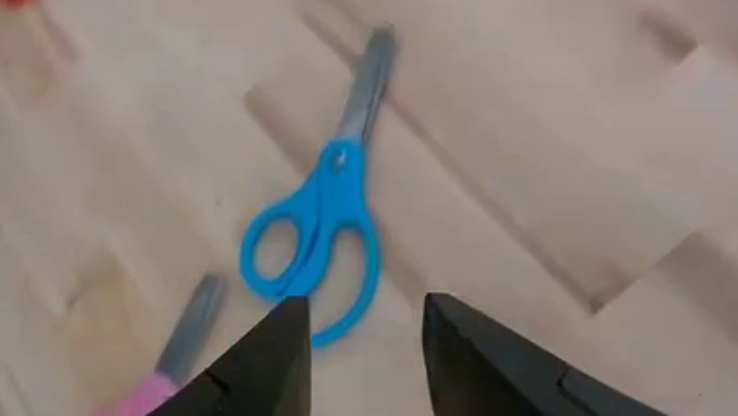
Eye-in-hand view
Relative to the spot at pixel (570, 126), the spot at pixel (187, 112) is further back by 42 millimeters.
Relative to the spot at pixel (466, 370), the spot at pixel (106, 22) is further back by 191 millimeters.
The depth of the spot at pixel (643, 103) is 207 millimeters.
Measured from the camera, the spot at pixel (300, 225) is 225 millimeters away.
From where the picture was taken, the spot at pixel (283, 187) is about 236 millimeters away.
The segment joining the spot at pixel (300, 225) and the spot at pixel (106, 22) has a length of 147 millimeters.
